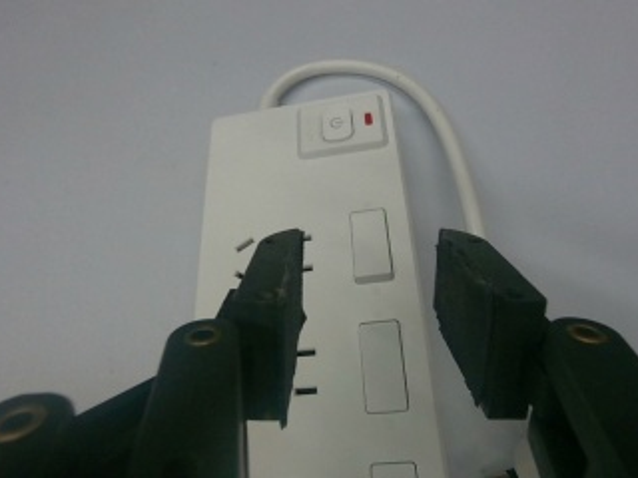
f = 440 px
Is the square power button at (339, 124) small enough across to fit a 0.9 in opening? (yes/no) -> No.
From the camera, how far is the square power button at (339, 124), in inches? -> 7.5 in.
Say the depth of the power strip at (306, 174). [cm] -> 18.4 cm.
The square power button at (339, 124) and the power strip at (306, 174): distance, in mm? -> 27 mm.
